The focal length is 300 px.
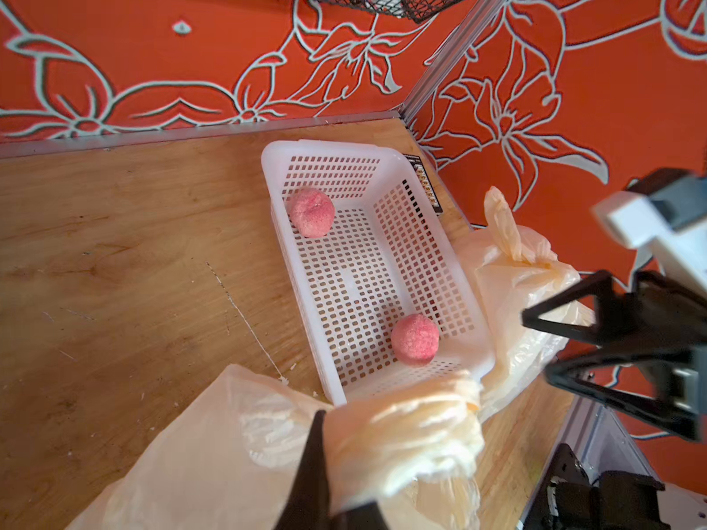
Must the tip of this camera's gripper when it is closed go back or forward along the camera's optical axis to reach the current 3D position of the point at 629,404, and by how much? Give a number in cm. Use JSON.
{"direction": "forward", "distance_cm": 13.4}

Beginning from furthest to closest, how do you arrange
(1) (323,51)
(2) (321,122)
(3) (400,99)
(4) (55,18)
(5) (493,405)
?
(3) (400,99) > (2) (321,122) > (1) (323,51) > (5) (493,405) > (4) (55,18)

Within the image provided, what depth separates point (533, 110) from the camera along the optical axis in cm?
63.9

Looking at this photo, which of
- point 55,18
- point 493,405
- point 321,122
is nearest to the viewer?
point 55,18

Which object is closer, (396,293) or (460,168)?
(396,293)

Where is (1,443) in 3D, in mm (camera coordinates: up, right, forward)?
(-141, -297, 233)

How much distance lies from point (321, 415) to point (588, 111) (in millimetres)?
730

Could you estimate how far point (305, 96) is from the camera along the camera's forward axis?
55.1cm

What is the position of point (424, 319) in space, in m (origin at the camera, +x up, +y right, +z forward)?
(-0.073, 0.101, 0.442)

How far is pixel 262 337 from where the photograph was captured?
37.8 centimetres

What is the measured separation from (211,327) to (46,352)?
5.89 inches

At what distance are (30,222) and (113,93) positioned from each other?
175mm

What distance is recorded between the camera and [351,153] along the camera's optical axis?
448mm

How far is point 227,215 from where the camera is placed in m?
0.41

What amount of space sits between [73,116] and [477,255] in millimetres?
568

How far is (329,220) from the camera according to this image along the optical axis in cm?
44.0

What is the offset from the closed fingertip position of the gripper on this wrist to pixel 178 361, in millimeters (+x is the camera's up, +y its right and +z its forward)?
(-53, -188, 224)

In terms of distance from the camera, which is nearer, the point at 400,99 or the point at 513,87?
the point at 513,87

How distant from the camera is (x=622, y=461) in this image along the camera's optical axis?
65.8cm

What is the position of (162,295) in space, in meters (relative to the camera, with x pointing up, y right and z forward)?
(-0.033, -0.226, 0.335)

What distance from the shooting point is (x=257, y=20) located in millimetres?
379

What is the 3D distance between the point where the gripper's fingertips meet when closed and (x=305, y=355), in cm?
31.4

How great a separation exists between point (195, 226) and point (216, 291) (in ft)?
0.30

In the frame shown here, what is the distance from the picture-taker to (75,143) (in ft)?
1.16

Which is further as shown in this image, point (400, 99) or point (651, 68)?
point (400, 99)

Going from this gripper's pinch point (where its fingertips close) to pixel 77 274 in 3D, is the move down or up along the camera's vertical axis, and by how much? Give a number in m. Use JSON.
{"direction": "up", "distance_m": 0.038}

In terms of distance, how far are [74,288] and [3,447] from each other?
0.14 meters
